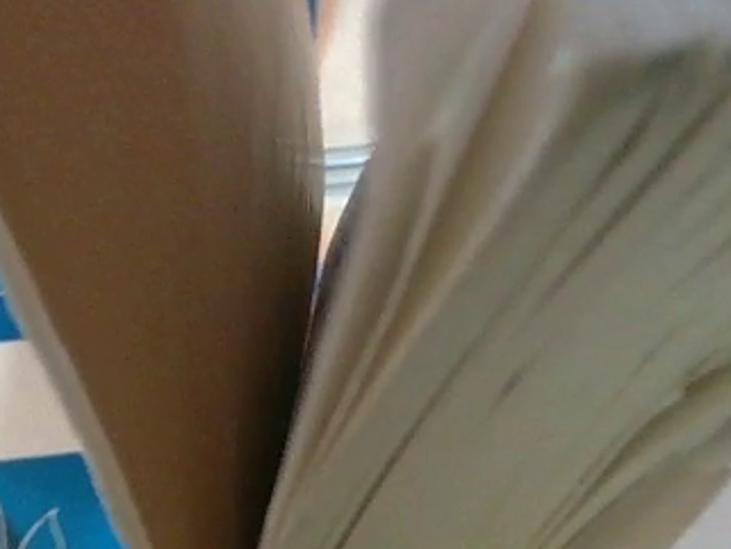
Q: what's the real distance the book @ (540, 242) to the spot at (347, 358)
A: It's about 0.5 in.
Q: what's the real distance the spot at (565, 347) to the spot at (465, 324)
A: It's about 0.3 in.
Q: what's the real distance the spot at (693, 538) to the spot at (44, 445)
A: It's about 21.8 in.
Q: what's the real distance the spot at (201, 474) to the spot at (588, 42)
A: It's about 1.5 in.
